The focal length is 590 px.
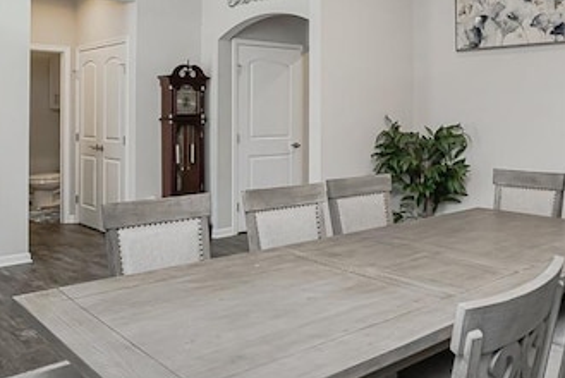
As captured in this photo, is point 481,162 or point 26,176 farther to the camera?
point 26,176

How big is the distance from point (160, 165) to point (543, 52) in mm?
3881

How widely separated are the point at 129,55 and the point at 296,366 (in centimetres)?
526

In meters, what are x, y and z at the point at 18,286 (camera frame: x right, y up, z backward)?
(-2.00, -0.72, -4.76)

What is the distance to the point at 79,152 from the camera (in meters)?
7.21

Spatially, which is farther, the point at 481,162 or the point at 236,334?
the point at 481,162

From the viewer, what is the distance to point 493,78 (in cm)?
437

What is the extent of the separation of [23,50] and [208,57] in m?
1.76

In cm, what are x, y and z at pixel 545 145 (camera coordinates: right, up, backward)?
(189, 32, -412)

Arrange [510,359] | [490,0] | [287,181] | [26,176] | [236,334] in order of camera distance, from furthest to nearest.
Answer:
[287,181]
[26,176]
[490,0]
[236,334]
[510,359]

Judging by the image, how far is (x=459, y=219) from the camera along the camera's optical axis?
3.07 meters

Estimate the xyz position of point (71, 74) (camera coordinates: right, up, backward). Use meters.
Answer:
(-2.49, 1.37, -7.18)

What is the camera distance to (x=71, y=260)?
552 cm

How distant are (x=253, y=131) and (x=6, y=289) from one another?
2.74 m

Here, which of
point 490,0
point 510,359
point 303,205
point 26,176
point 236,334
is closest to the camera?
point 510,359

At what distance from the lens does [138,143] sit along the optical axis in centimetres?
612

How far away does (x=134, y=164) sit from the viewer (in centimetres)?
612

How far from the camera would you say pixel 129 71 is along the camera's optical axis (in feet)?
19.8

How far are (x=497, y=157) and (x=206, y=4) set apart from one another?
3.48 metres

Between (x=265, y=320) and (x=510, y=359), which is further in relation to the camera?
(x=265, y=320)

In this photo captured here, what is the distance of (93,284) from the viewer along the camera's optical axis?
6.43 feet

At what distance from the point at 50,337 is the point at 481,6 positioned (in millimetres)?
3877

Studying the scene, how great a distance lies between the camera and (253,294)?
1834 millimetres
